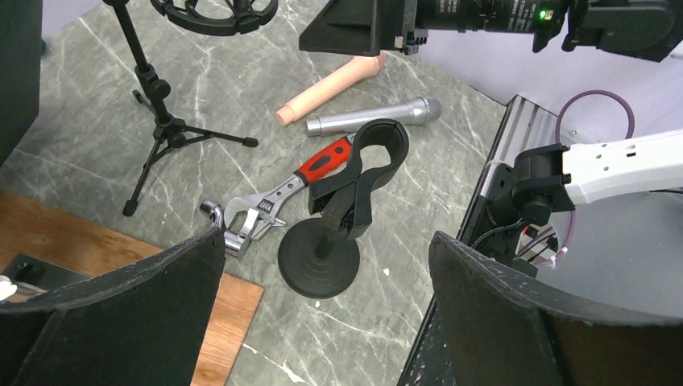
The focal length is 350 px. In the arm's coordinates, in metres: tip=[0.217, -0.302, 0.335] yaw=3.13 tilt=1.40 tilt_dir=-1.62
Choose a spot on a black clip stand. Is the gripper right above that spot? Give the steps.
Black clip stand: at (319, 255)
Going straight down, the gripper lands at: (282, 333)
Gap right in the picture: about 0.038 m
Gap up in the picture: about 0.094 m
Picture right, in the arm's axes = (cos(yaw), sin(yaw)) = (cos(3.13), sin(3.13)) = (-1.000, 0.012)
Picture up, in the arm's axes = (-sin(yaw), cos(yaw)) = (-0.012, -1.000)
Move = gap right * picture right + gap up * picture up = 0.038 * (-1.000, 0.012) + 0.094 * (-0.012, -1.000) = (-0.039, -0.094) m
Target = tip + move = (0.217, -0.302) + (-0.039, -0.094) = (0.178, -0.396) m
Distance to move = sqrt((-0.039)^2 + (-0.094)^2) = 0.102 m
Lined up (within 0.02 m)? 0.102 >= 0.02, so no
